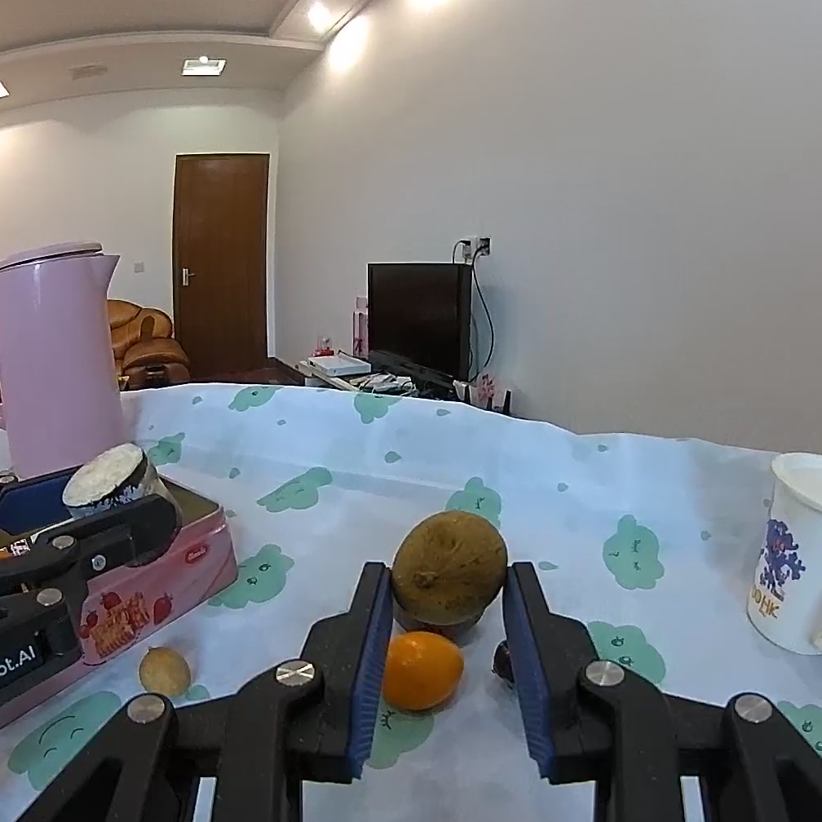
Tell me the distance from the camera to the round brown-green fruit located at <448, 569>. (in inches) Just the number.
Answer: 4.3
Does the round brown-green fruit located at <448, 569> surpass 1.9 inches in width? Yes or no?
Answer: No
